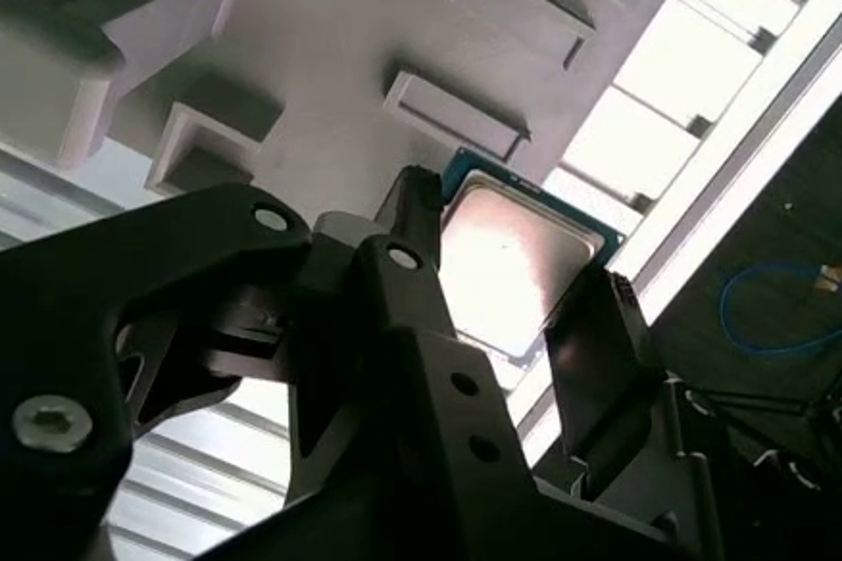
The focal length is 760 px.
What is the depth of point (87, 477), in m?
0.06
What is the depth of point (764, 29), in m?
0.29
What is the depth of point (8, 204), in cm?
33.8
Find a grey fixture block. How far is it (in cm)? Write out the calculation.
Position in the image: (420, 100)
Edge pixels: (390, 87), (511, 154)
Size in pixels = sqrt((511 - 390)^2 + (154 - 87)^2) = 138 px
Actual size: about 5.4 cm
Depth = focal length * actual size / size in pixels = 760 * 5.4 / 138 = 29.7 cm
